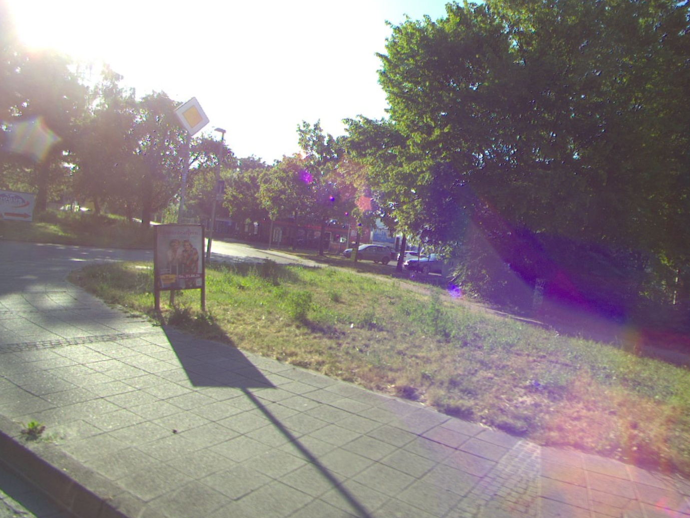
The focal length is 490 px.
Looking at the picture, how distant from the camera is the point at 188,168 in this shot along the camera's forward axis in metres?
34.0

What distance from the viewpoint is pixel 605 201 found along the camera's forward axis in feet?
43.0

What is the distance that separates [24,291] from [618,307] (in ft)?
42.4

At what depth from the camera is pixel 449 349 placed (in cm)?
670

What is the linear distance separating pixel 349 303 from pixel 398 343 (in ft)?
14.0

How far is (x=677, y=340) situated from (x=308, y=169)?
99.1ft

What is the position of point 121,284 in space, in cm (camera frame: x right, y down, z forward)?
(-397, 43, 919)

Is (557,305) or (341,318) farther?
(557,305)

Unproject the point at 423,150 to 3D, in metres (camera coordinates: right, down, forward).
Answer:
(2.21, -2.92, 13.72)

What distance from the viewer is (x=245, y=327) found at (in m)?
6.94

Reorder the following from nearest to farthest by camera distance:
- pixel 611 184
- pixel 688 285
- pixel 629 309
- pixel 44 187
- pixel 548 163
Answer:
pixel 688 285, pixel 629 309, pixel 548 163, pixel 611 184, pixel 44 187

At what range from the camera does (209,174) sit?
36.1 m

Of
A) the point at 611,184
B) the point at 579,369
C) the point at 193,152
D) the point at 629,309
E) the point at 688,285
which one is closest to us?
the point at 579,369

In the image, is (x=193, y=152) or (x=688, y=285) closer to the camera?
(x=688, y=285)

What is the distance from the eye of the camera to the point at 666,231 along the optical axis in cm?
1627

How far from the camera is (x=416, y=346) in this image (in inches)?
269

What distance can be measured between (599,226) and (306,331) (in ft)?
33.7

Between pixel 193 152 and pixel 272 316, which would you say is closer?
pixel 272 316

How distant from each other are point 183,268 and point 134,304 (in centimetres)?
101

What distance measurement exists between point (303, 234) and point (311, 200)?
22.6 m

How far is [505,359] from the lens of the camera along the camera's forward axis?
633 centimetres

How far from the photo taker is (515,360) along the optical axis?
21.4 ft

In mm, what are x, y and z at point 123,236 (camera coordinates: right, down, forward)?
(-11919, -1173, 27932)
